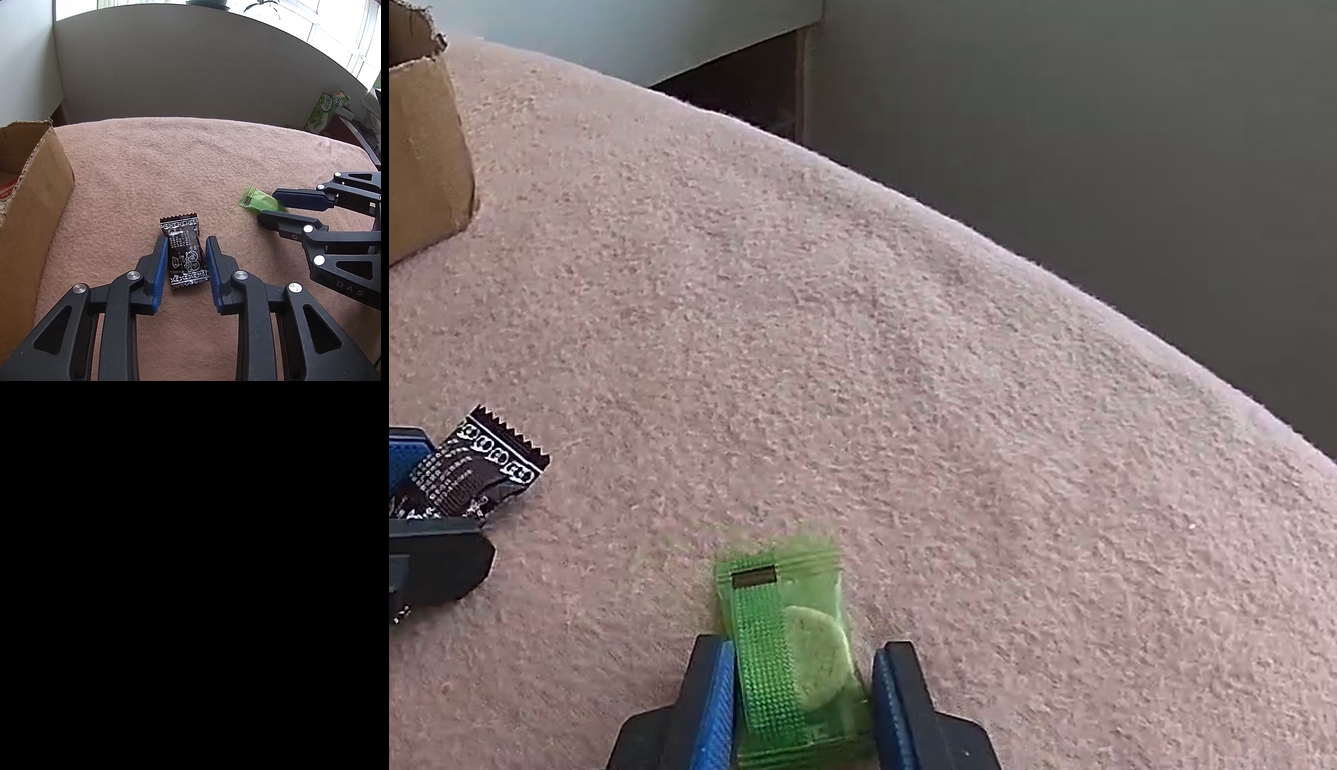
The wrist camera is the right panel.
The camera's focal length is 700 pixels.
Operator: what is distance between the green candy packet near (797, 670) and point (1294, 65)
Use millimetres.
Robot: About 565 mm.
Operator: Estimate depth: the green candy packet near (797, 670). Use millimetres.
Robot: About 114 mm.
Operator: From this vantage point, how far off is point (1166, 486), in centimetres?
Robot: About 15.5 cm.
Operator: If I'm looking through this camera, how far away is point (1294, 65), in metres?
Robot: About 0.429 m.
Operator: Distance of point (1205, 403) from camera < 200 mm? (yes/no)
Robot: Yes.
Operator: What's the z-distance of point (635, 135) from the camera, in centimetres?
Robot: About 23.8 cm.
